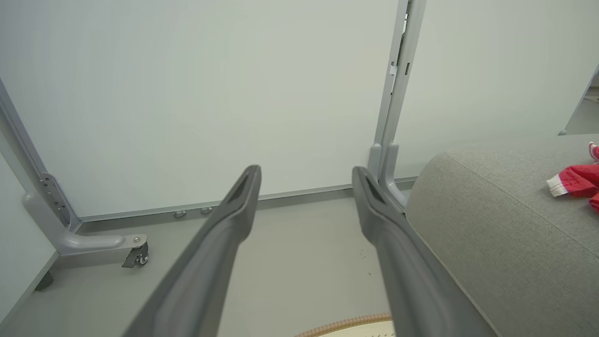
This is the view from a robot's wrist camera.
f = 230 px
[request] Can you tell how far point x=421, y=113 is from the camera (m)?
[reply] 0.775 m.
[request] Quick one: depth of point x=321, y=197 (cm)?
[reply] 88.9 cm.
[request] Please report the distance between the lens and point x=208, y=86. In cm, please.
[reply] 57.7 cm.
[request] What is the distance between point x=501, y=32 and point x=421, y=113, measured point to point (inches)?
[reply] 13.6 in.
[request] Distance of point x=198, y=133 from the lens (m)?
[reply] 0.627 m.
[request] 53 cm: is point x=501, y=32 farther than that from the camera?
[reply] Yes.
